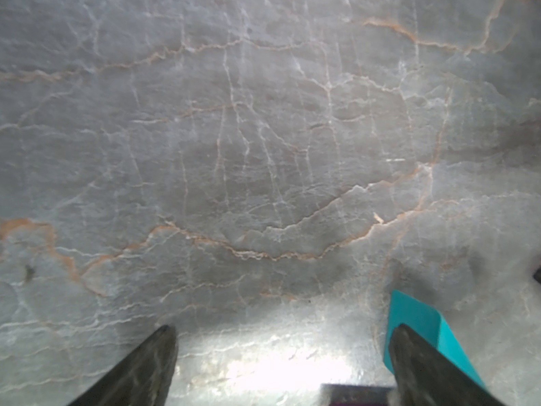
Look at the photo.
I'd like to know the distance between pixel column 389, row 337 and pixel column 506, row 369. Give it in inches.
approximately 4.1 inches
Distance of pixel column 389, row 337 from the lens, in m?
approximately 0.120 metres
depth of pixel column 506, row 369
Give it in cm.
approximately 14.5 centimetres
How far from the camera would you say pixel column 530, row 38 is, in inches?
approximately 5.3 inches
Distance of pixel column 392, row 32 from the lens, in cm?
approximately 11.5 centimetres
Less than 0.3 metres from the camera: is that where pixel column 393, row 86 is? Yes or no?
yes
